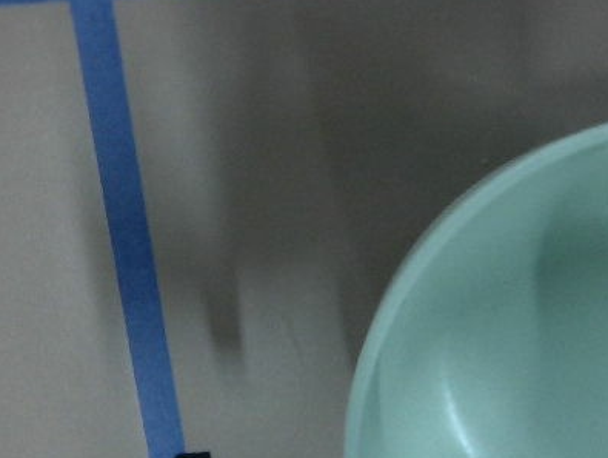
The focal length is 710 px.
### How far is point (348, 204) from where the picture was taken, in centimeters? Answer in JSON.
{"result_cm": 18.8}

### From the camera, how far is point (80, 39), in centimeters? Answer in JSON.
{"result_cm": 17.9}

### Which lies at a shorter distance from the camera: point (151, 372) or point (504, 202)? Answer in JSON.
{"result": "point (504, 202)"}

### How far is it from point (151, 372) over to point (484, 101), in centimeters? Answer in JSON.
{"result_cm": 11.4}

